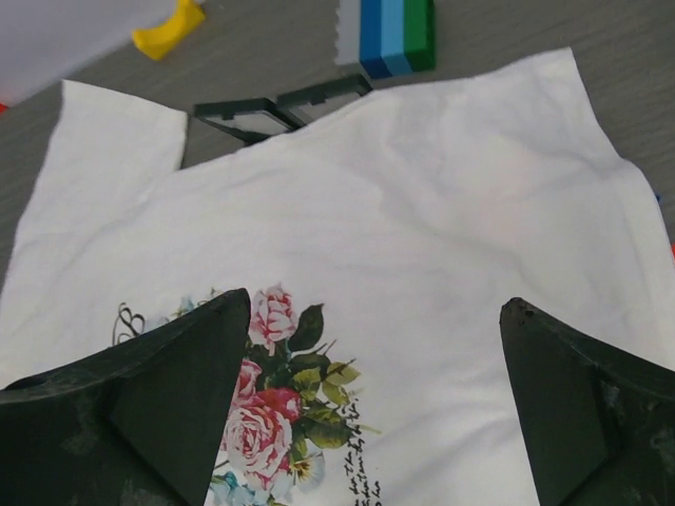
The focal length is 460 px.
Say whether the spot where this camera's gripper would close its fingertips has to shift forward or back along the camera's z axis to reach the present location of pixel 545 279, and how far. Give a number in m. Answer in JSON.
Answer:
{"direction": "forward", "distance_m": 0.157}

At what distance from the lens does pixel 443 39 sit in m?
0.385

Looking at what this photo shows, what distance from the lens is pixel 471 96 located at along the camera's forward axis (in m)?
0.342

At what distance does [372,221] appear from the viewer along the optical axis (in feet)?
1.242

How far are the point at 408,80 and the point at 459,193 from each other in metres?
0.129

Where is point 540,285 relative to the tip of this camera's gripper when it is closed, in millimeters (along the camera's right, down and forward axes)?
(132, 5, 160)

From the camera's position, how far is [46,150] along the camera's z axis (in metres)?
0.573

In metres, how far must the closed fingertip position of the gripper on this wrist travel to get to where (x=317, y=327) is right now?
0.240

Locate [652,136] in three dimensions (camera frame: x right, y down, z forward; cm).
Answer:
(22.5, -8.4, 30.4)

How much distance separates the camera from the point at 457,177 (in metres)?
0.325

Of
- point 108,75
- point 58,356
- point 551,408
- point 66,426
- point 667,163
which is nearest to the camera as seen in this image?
point 66,426

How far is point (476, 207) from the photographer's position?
31.8cm

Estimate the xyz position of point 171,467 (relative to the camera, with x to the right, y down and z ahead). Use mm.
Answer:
(-35, 46, 101)

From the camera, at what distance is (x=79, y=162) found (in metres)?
0.543

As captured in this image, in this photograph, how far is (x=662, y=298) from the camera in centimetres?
26.9

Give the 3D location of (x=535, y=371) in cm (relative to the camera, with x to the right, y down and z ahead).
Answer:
(5.0, 3.0, 11.1)

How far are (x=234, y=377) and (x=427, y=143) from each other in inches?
9.78

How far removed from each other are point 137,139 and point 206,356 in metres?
0.457

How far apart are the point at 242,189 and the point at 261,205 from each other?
27 millimetres

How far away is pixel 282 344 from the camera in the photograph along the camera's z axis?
0.395 m

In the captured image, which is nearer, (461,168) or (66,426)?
(66,426)

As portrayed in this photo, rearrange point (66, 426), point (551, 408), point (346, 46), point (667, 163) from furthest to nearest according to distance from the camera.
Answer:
point (346, 46) > point (667, 163) > point (551, 408) > point (66, 426)

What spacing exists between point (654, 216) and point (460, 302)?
0.142m

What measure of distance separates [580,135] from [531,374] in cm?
26.6

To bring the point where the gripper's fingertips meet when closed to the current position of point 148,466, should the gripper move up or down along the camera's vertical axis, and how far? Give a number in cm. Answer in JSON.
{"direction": "down", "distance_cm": 2.4}

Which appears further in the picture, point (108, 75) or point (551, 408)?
point (108, 75)
